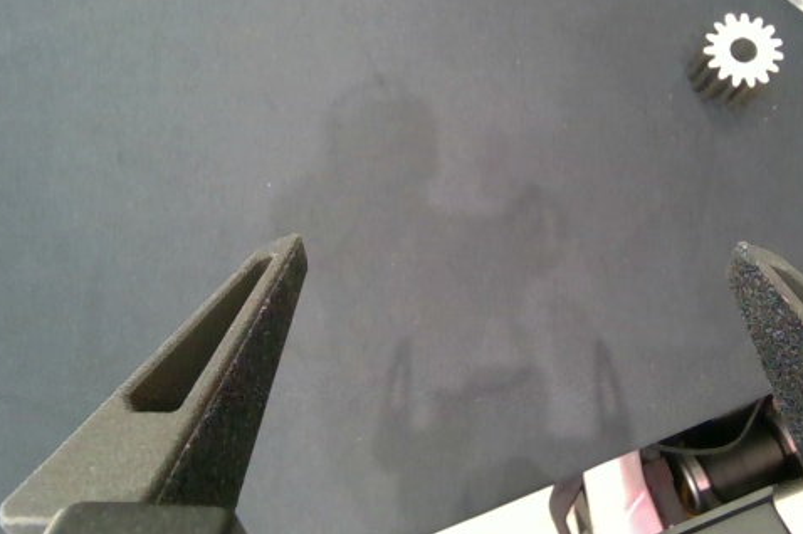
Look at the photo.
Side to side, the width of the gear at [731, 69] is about 3.6 cm.
